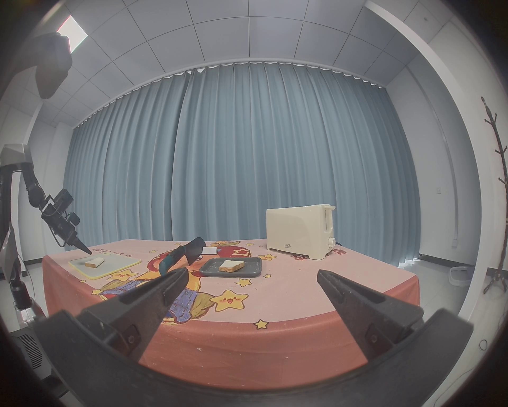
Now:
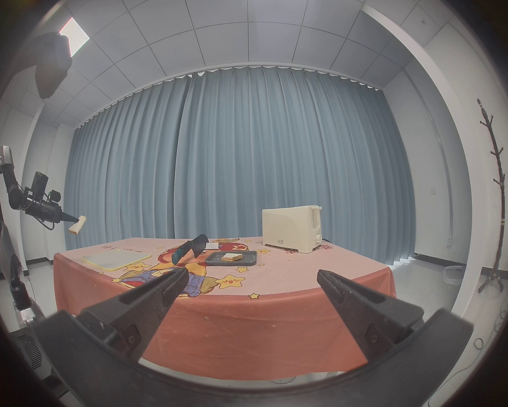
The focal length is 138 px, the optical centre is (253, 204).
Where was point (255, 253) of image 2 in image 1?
[259, 260]
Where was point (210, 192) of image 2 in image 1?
[210, 191]
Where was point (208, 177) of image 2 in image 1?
[207, 176]
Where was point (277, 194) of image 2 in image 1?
[280, 193]
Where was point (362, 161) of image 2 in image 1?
[367, 159]
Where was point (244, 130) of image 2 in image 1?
[245, 126]
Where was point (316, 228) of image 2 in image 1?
[329, 231]
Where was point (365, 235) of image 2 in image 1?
[371, 236]
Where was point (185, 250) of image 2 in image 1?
[176, 257]
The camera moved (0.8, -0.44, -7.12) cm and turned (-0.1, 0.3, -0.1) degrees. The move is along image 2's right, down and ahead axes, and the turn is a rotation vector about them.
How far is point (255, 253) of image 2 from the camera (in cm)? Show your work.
Match in image 1: (259, 260)
Lens distortion: small
With the camera's turn undone = (259, 260) rotated by (0.1, -0.3, 0.1) degrees = (258, 260)
Parallax in y = 260 - 253 = 7 px, too small to triangulate
Estimated depth ≈ 45.9 cm
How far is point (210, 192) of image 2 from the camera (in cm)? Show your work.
Match in image 1: (210, 191)
Lens distortion: small
With the camera's turn undone = (210, 191) rotated by (0.1, -0.3, 0.1) degrees = (209, 191)
Parallax in x = 209 - 210 = -1 px, too small to triangulate
Estimated depth ≈ 132.0 cm
